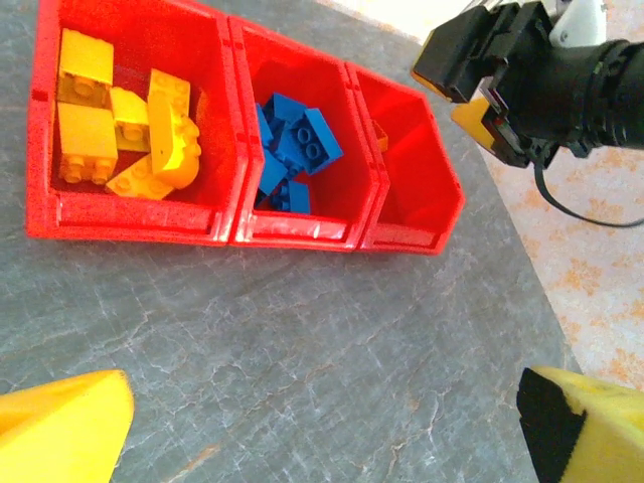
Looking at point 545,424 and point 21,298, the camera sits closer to point 545,424.
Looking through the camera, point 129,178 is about 278mm away.
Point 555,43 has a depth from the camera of 256mm.
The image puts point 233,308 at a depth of 299mm.
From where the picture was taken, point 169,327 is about 268mm away.
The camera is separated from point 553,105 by 238mm.
